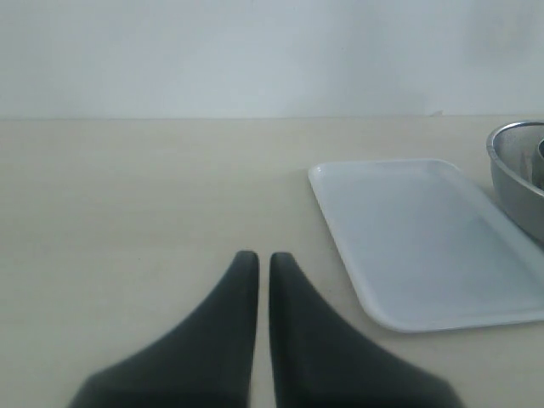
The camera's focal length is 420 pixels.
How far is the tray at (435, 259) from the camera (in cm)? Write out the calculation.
Real span ~ 19.2 cm
Opposite edges: (338, 248), (532, 242)
Span in the image = sqrt((532 - 338)**2 + (248 - 242)**2) = 194 px
Depth = focal length * real span / span in the image = 420 * 19.2 / 194 = 41.6 cm
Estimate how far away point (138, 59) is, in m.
0.617
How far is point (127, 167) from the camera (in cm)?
52.7
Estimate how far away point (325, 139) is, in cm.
61.6
